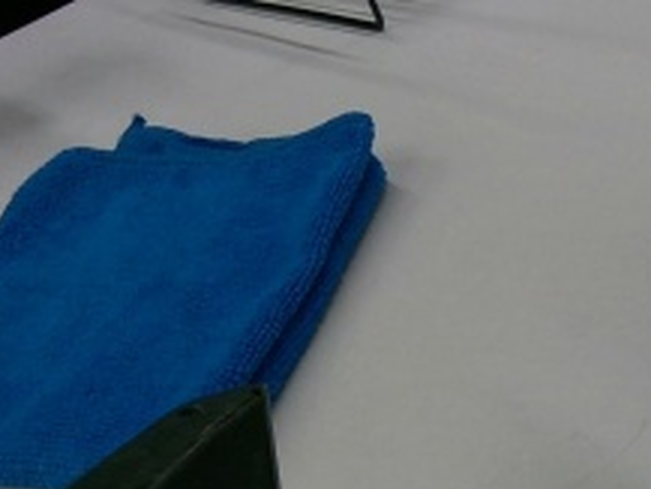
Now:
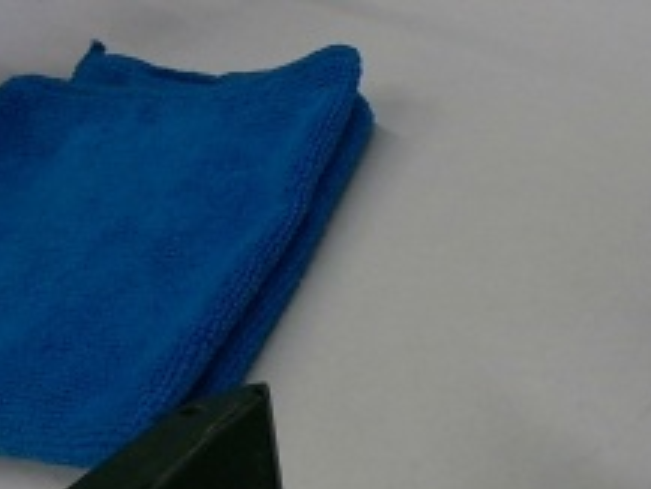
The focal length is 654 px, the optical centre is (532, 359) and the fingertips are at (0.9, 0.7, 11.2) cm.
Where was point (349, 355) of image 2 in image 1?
[361, 394]
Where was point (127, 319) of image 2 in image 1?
[162, 364]
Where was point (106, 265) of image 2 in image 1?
[143, 316]
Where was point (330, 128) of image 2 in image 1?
[345, 187]
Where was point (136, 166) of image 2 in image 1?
[171, 226]
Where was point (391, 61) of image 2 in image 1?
[405, 125]
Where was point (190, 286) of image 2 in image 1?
[218, 333]
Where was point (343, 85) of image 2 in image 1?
[357, 147]
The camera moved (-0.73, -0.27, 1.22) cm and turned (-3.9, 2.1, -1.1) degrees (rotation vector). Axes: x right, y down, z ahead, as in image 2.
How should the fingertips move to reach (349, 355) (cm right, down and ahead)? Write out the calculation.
Same point in image 1: (361, 394)
Lens distortion: small
Corrected for the turn = (361, 394) rotated by (3.9, -2.1, 1.1) degrees = (335, 346)
Shift in x = 335 - 349 = -14 px
Pixels from centre = 335 - 532 = -197 px
Depth = (focal length * move right - pixels from centre * move ahead) / shift = (654 * (-0.73) - (-197) * 1.22) / (-14) = (-477.42 - (-240.34)) / (-14) = -237.08 / (-14) = 16.9 cm
Right of the camera = (x - centre x) * depth / focal length = (349 - 532) * 16.9 / 654 = -4.7 cm
Down from the camera = (y - centre y) * depth / focal length = (355 - 359) * 16.9 / 654 = -0.1 cm
Offset = (right, down, depth) - fingertips = (-4.7, -0.1, 16.9) - (0.9, 0.7, 11.2) = (-5.6, -0.8, 5.7) cm
Between the fingers? no
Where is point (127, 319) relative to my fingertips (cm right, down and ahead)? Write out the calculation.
Same point in image 1: (162, 364)
Lens distortion: small
Corrected for the turn = (162, 364) rotated by (3.9, -2.1, 1.1) degrees = (129, 312)
Shift in y = 312 - 319 = -7 px, too small to triangulate
Depth ~ 18.2 cm
Right of the camera = (x - centre x) * depth / focal length = (127 - 532) * 18.2 / 654 = -11.3 cm
Down from the camera = (y - centre y) * depth / focal length = (319 - 359) * 18.2 / 654 = -1.1 cm
Offset = (right, down, depth) - fingertips = (-11.3, -1.1, 18.2) - (0.9, 0.7, 11.2) = (-12.2, -1.8, 7.0) cm
Between the fingers? no
